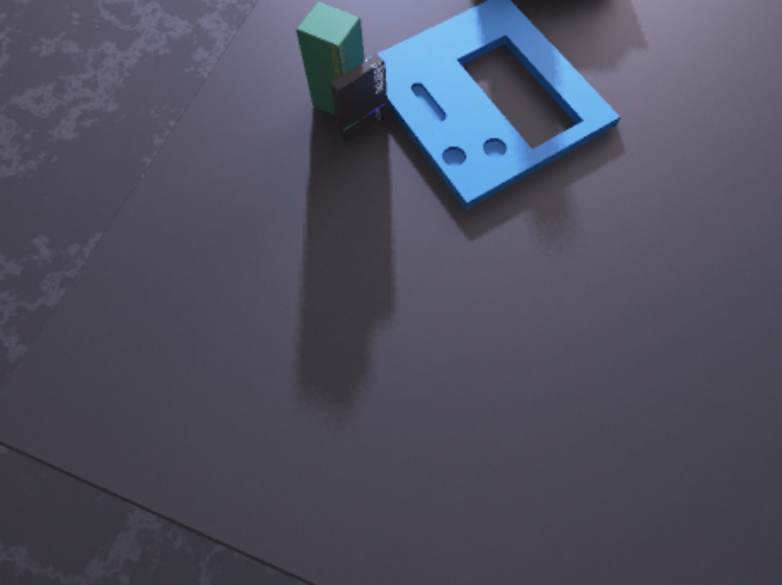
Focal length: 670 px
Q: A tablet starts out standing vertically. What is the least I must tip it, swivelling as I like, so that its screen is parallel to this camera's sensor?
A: ~68°
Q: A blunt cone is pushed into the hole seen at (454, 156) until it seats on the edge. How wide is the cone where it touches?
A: ~1.9cm
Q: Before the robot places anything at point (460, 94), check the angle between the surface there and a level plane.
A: ~0°
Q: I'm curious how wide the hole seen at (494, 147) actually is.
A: ~1.9cm
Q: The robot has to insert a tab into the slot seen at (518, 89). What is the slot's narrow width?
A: ~5.2cm
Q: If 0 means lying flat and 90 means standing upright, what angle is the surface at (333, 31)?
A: ~1°
